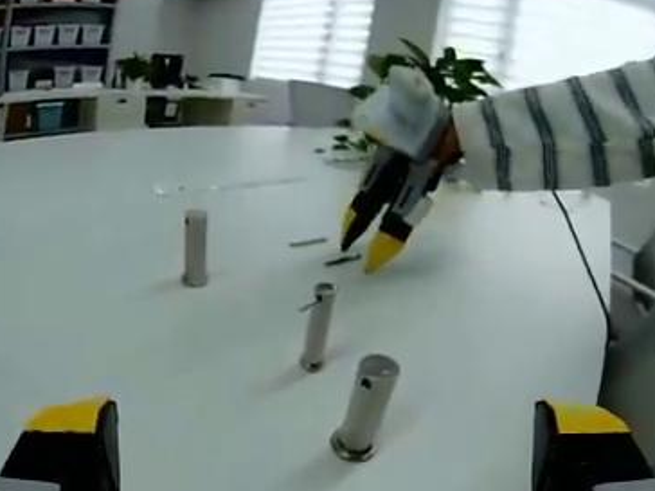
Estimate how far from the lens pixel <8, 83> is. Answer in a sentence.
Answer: Looking through the camera, pixel <8, 83> is about 3.16 meters away.
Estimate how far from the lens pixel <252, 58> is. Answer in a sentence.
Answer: Looking through the camera, pixel <252, 58> is about 4.15 meters away.
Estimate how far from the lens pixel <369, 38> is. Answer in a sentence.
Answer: Looking through the camera, pixel <369, 38> is about 2.90 meters away.
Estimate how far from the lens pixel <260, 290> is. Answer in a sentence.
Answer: Looking through the camera, pixel <260, 290> is about 0.33 meters away.
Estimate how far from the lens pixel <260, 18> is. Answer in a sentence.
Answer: Looking through the camera, pixel <260, 18> is about 3.96 meters away.
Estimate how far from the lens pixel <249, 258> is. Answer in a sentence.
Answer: Looking through the camera, pixel <249, 258> is about 0.39 meters away.
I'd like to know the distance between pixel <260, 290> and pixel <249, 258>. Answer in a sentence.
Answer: A straight line from pixel <260, 290> to pixel <249, 258> would be 0.06 meters long.
